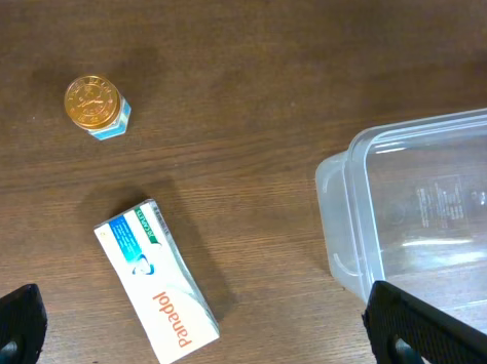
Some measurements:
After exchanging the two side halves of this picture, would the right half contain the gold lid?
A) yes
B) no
A
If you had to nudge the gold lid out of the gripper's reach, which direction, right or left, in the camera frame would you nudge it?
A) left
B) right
A
